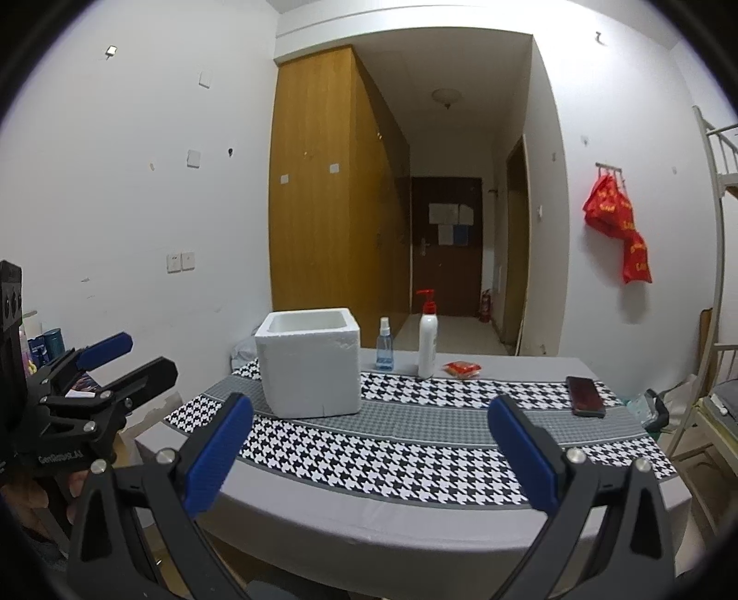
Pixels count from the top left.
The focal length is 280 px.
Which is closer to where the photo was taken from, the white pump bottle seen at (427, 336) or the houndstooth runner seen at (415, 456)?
The houndstooth runner

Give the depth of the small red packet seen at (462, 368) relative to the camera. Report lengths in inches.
24.6in

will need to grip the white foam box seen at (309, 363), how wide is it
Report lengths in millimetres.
172mm

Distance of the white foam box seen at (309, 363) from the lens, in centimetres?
45.8cm

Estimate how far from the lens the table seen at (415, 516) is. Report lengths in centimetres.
26.7cm

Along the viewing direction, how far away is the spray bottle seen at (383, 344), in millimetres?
674mm

